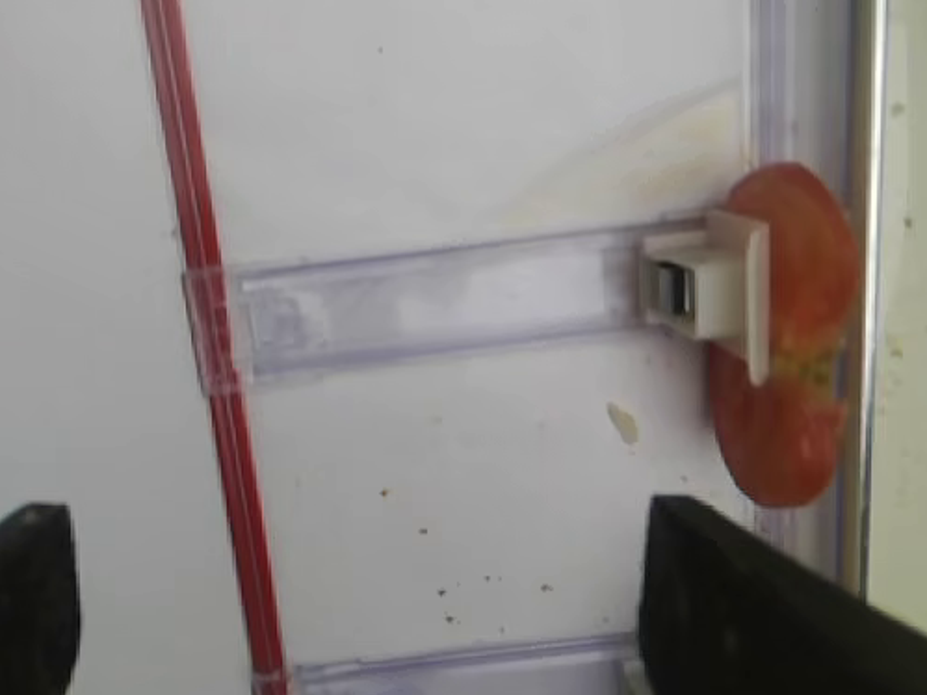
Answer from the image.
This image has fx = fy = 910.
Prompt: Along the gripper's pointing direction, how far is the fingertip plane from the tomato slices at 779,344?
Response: 108 mm.

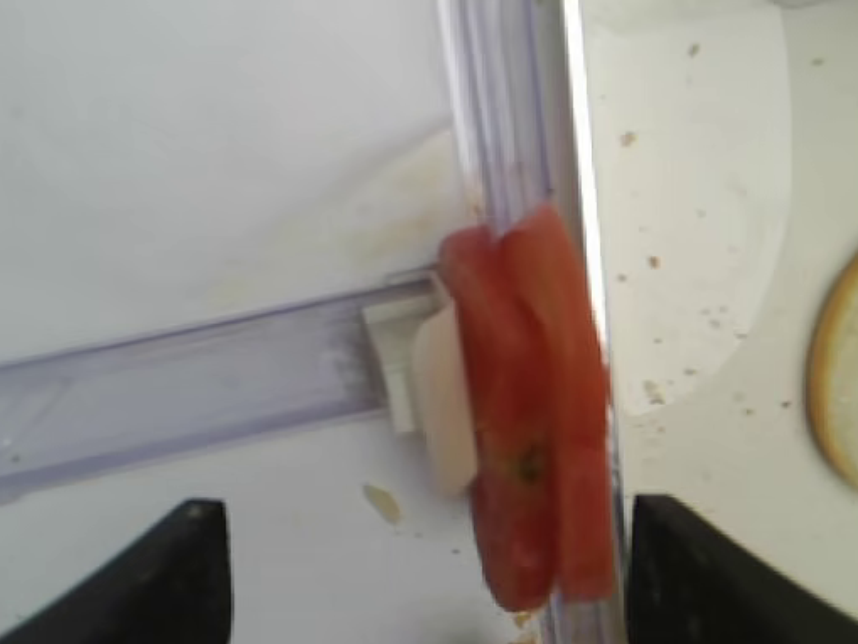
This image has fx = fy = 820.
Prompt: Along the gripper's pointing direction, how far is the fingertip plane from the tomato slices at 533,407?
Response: 50 mm.

